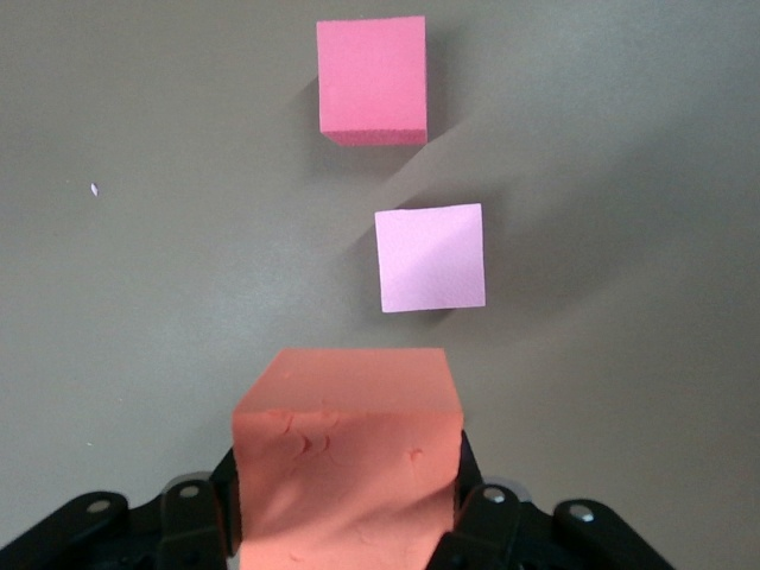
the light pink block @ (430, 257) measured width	2.4 inches.
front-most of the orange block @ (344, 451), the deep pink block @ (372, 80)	The orange block.
